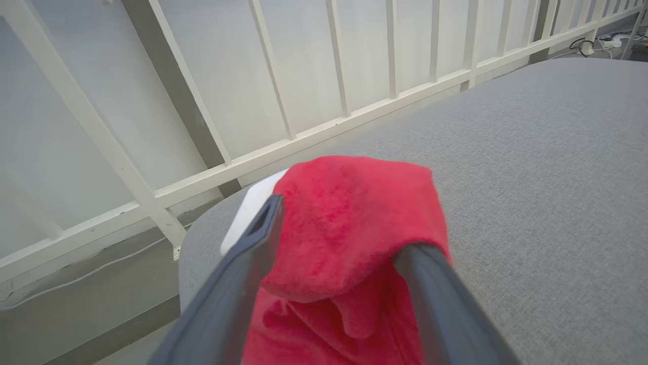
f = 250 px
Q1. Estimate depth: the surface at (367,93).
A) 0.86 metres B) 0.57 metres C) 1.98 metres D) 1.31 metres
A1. A

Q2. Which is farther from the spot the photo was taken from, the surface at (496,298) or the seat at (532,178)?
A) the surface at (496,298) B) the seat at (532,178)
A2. B

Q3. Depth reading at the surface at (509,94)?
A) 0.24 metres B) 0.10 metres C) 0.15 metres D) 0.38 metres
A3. D

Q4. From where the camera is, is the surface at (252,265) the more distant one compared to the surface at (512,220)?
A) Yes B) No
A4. B

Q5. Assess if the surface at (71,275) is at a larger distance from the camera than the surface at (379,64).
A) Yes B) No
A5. B

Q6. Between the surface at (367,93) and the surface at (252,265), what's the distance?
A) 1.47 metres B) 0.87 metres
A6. B

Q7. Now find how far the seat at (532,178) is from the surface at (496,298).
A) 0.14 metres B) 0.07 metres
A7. A

